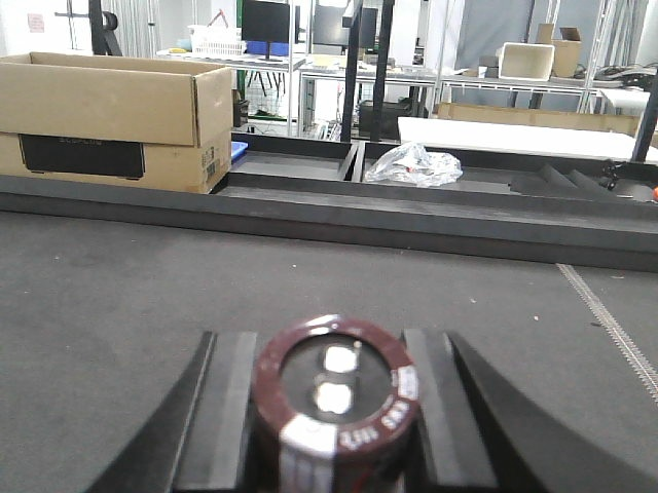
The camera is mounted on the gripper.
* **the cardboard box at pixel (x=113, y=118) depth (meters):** 0.97
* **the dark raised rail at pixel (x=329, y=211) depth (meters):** 0.97
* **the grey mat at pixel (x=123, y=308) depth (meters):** 0.74
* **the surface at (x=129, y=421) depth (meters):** 0.55
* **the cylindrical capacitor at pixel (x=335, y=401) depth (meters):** 0.09
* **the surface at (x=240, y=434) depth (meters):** 0.08
